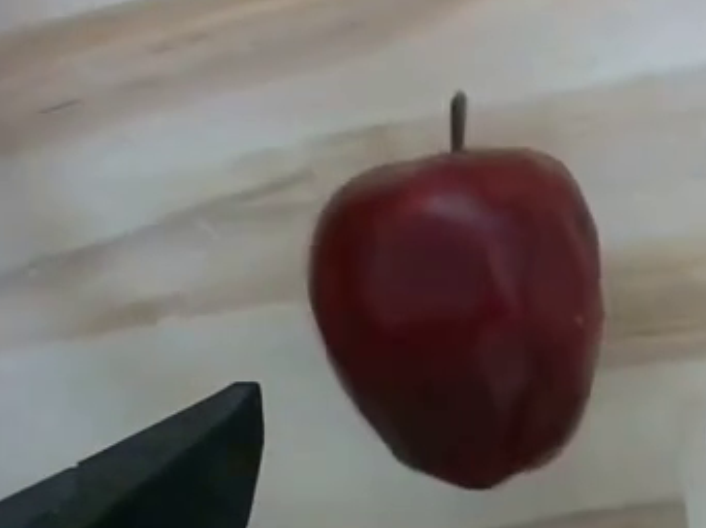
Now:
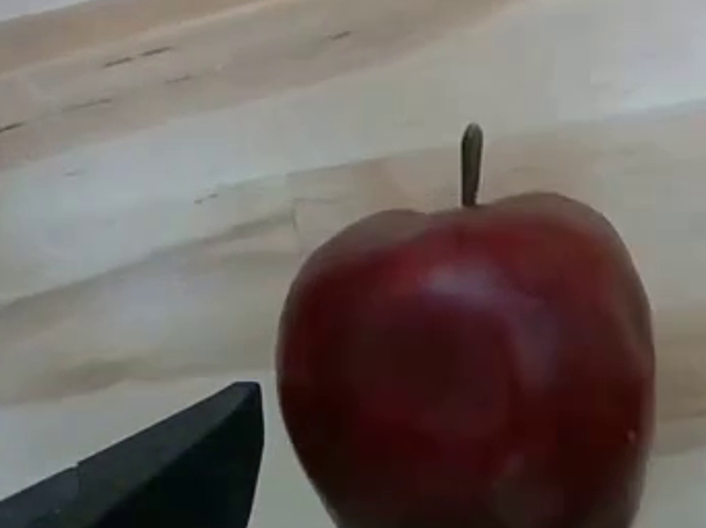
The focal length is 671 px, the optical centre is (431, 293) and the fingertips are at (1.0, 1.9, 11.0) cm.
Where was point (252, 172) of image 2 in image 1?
[274, 139]
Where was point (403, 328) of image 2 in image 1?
[408, 243]
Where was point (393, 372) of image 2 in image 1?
[400, 274]
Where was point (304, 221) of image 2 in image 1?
[321, 175]
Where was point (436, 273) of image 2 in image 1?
[432, 199]
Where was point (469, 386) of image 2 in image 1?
[458, 284]
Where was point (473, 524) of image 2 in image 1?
[463, 397]
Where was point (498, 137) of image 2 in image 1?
[482, 104]
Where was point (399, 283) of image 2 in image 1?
[403, 208]
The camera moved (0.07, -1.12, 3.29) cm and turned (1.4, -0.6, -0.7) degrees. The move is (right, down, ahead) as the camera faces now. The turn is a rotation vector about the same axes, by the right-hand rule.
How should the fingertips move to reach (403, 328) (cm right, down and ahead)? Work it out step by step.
Match in image 1: (408, 243)
Lens distortion: small
Without the rotation = (408, 243) rotated by (-1.4, 0.6, 0.7) degrees = (416, 259)
Shift in y = 259 − 328 = -69 px
Pixels from centre = 259 − 293 = -34 px
Depth = (focal length × move down − pixels from centre × move ahead) / shift = (671 × (-1.12) − (-34) × 3.29) / (-69) = (-751.52 − (-111.86)) / (-69) = -639.66 / (-69) = 9.3 cm
Right of the camera = (x − centre x) × depth / focal length = (403 − 431) × 9.3 / 671 = -0.4 cm
Down from the camera = (y − centre y) × depth / focal length = (328 − 293) × 9.3 / 671 = 0.5 cm
Offset = (right, down, depth) − fingertips = (-0.4, 0.5, 9.3) − (1.0, 1.9, 11.0) = (-1.4, -1.4, -1.7) cm
Between the fingers? no
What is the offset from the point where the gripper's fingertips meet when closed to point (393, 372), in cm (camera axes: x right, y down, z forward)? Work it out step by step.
Match in image 1: (400, 274)
Lens distortion: small
Without the rotation = (400, 274) rotated by (-1.4, 0.6, 0.7) degrees = (407, 290)
Shift in y = 290 − 372 = -82 px
Pixels from centre = 290 − 293 = -3 px
Depth = (focal length × move down − pixels from centre × move ahead) / shift = (671 × (-1.12) − (-3) × 3.29) / (-82) = (-751.52 − (-9.87)) / (-82) = -741.65 / (-82) = 9.0 cm
Right of the camera = (x − centre x) × depth / focal length = (393 − 431) × 9.0 / 671 = -0.5 cm
Down from the camera = (y − centre y) × depth / focal length = (372 − 293) × 9.0 / 671 = 1.1 cm
Offset = (right, down, depth) − fingertips = (-0.5, 1.1, 9.0) − (1.0, 1.9, 11.0) = (-1.5, -0.8, -2.0) cm
Between the fingers? maybe
